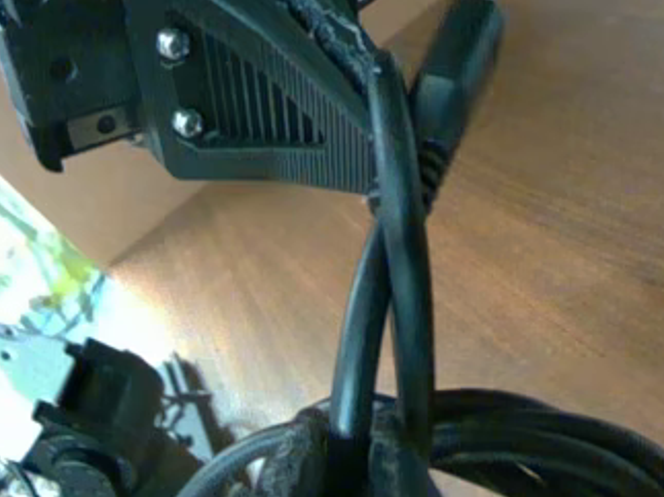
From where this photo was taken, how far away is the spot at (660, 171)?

It's roughly 51.1 cm from the lens.

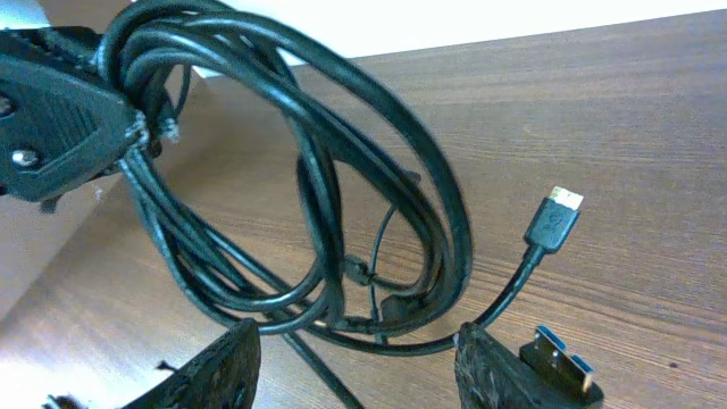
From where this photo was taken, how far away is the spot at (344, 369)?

It's roughly 39.2 cm from the lens.

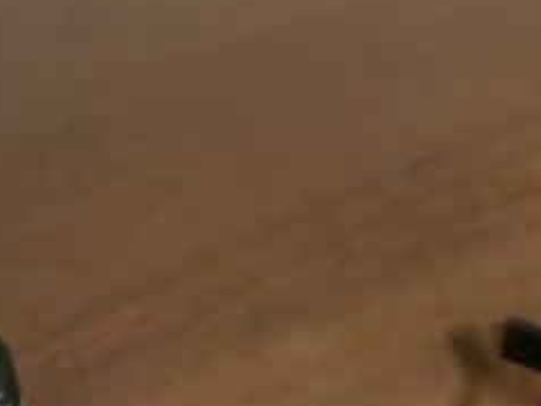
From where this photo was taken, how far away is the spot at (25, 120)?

It's roughly 37.4 cm from the lens.

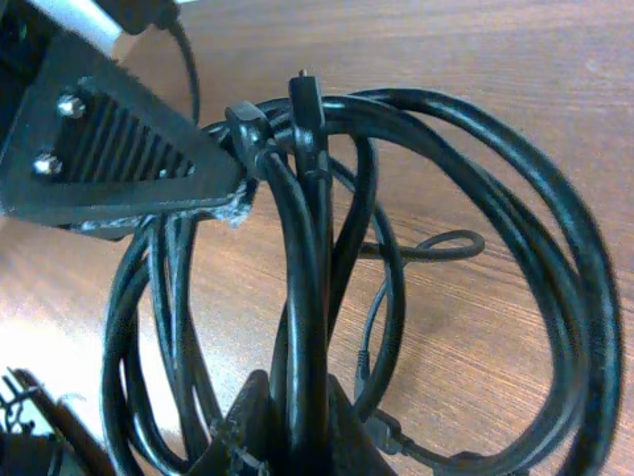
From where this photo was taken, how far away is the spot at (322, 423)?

It's roughly 8.0 cm from the lens.

